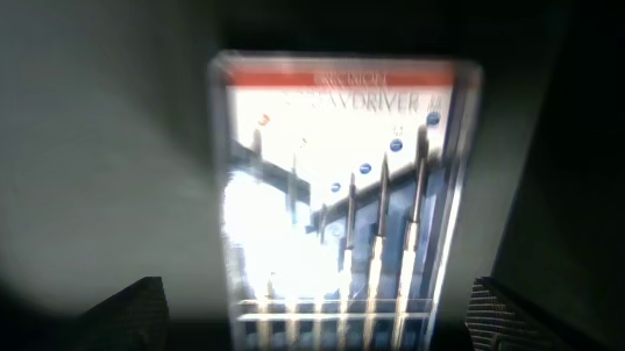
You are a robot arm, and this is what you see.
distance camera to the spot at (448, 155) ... 12.2 cm
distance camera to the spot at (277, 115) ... 11.5 cm
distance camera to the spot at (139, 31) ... 10.6 cm
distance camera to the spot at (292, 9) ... 10.4 cm
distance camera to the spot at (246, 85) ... 11.2 cm
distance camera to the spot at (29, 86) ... 11.2 cm
